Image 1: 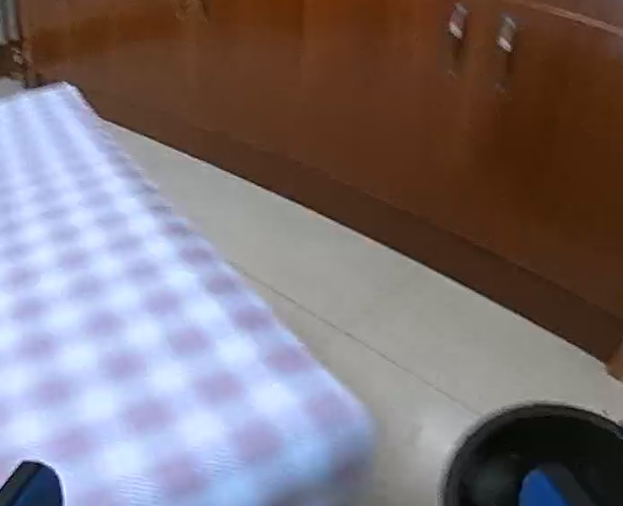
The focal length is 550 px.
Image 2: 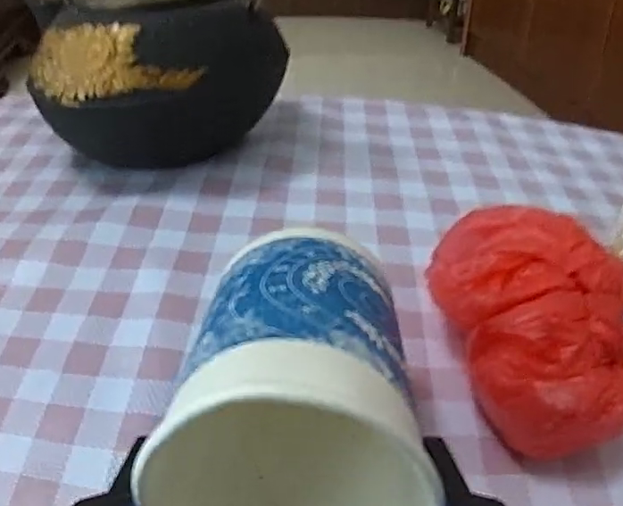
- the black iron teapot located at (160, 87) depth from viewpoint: 234 mm
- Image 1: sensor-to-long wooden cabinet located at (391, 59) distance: 942 mm
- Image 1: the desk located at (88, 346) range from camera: 207 mm
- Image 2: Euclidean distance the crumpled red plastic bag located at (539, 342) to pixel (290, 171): 176 mm
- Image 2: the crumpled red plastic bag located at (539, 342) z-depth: 146 mm
